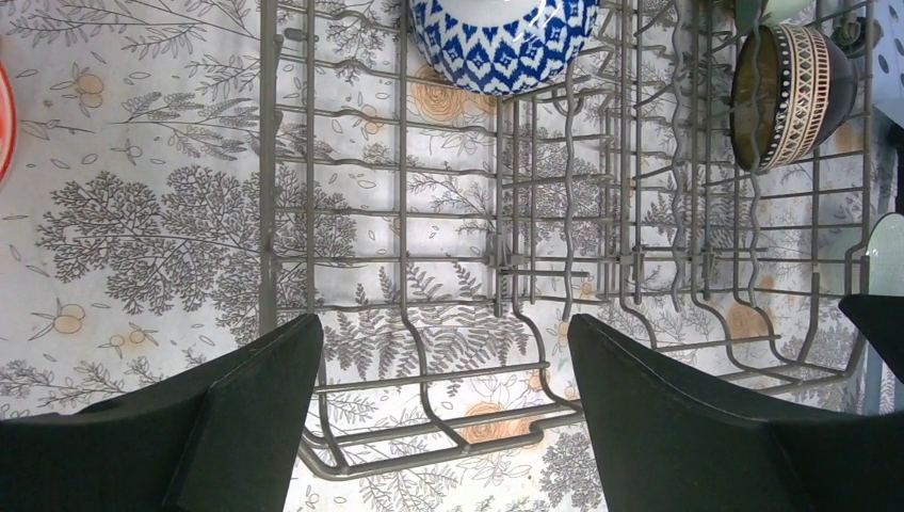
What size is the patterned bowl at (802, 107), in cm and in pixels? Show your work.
True size ≈ 9.5 cm
Edge pixels: (788, 163), (799, 27)
Apparent size = √((799 - 788)² + (163 - 27)²) = 136 px
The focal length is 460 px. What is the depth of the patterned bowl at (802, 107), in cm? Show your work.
Distance from the camera = focal length × true size / apparent size = 460 × 9.5 / 136 = 32.1 cm
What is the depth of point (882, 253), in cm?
47.6
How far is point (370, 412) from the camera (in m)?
0.29
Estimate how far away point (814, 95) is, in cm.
31.3
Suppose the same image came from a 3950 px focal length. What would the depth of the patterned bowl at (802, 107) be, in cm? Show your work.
Distance from the camera = focal length × true size / apparent size = 3950 × 9.5 / 136 = 275.9 cm
